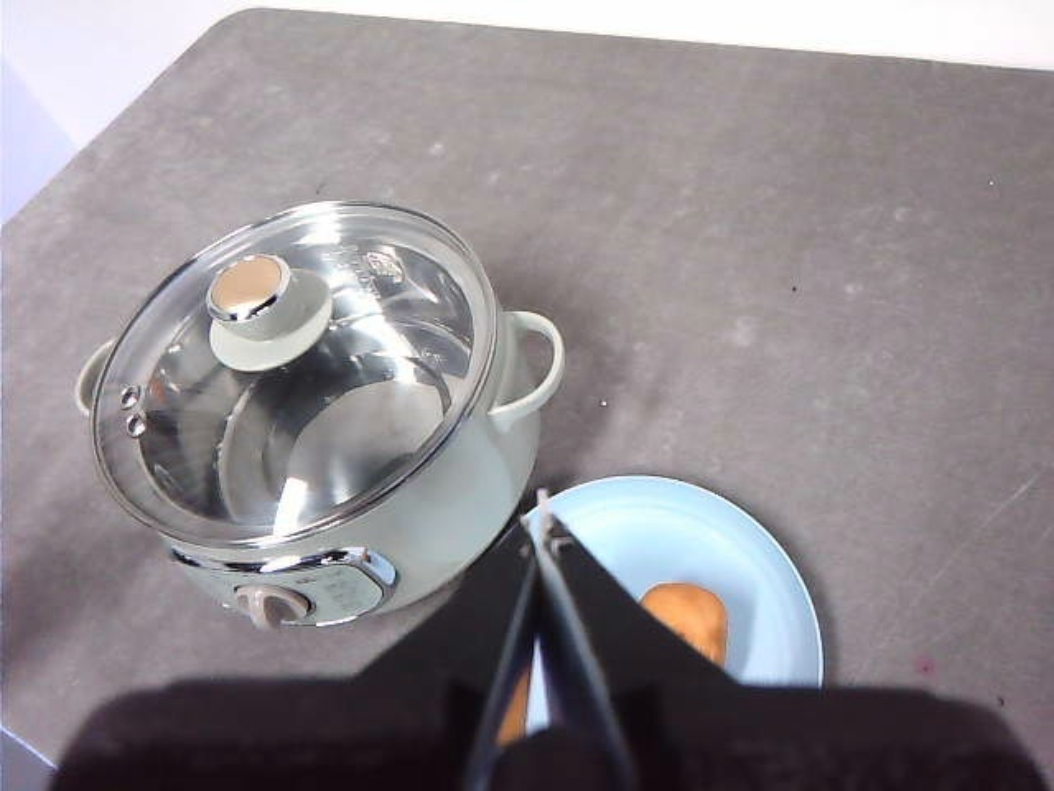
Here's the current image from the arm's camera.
need width of the lid @ <313, 435>
Options: 5.6 inches | 9.3 inches
9.3 inches

For this image, determine the depth of the lid @ <313, 435>.
Options: 3.0 inches | 21.0 inches | 5.8 inches | 11.0 inches
21.0 inches

